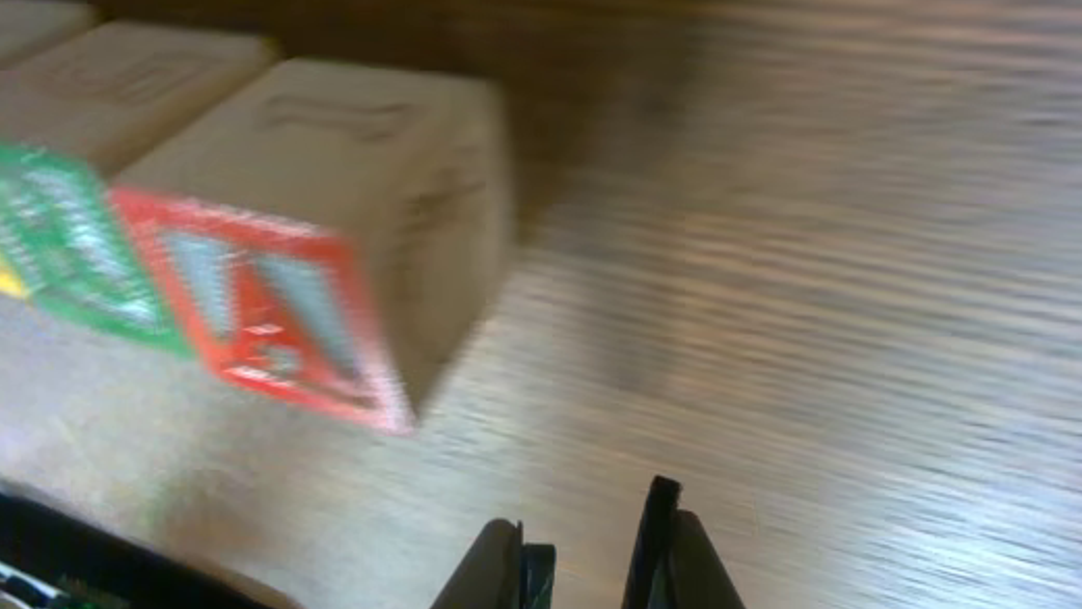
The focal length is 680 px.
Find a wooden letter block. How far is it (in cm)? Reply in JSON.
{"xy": [65, 115], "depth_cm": 7.4}
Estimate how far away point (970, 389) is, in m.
0.08
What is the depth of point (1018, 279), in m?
0.07
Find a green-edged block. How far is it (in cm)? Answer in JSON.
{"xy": [28, 190], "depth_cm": 7.3}
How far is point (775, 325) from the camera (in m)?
0.09
